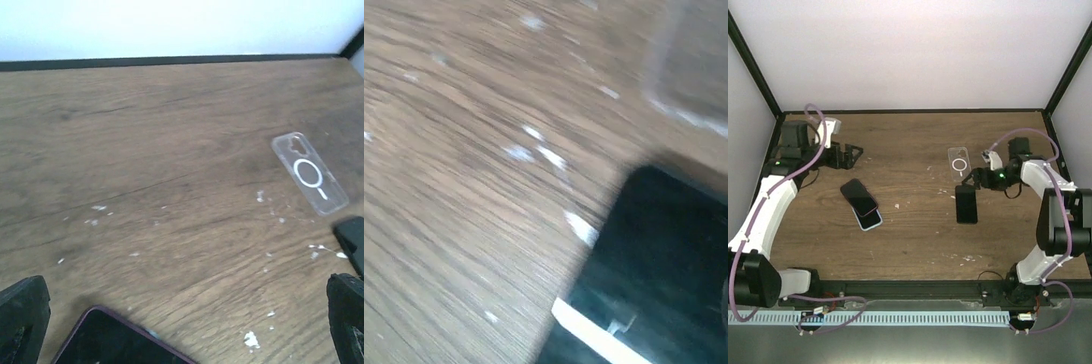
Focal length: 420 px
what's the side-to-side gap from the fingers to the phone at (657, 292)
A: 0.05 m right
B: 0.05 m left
A
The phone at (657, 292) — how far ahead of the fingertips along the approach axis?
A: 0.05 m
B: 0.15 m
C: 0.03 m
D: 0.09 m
A
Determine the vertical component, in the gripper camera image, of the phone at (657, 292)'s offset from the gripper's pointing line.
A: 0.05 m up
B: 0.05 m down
B
